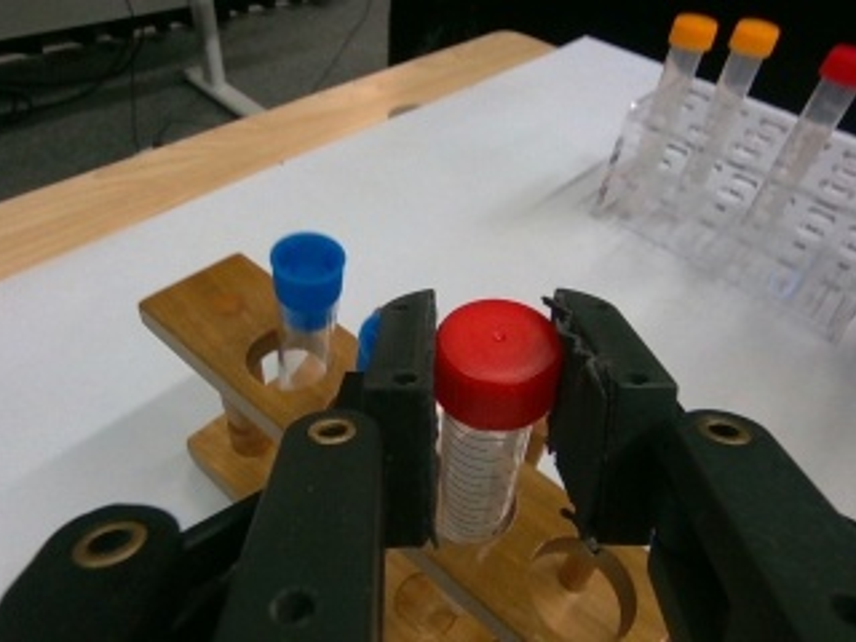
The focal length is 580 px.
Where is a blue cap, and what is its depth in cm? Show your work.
Pixel: (306, 255)
Opposite edges: (307, 234), (307, 330)
Apparent size = 330 − 234 = 96 px
True size ≈ 2.2 cm
Depth = focal length × true size ÷ apparent size = 580 × 2.2 ÷ 96 = 13.3 cm
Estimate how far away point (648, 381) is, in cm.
7.3
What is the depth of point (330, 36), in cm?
216.4
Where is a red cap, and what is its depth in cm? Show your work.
Pixel: (496, 341)
Opposite edges: (498, 300), (498, 429)
Apparent size = 429 − 300 = 129 px
True size ≈ 2.1 cm
Depth = focal length × true size ÷ apparent size = 580 × 2.1 ÷ 129 = 9.4 cm
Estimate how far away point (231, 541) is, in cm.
6.7
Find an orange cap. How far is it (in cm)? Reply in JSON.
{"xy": [696, 28], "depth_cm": 28.9}
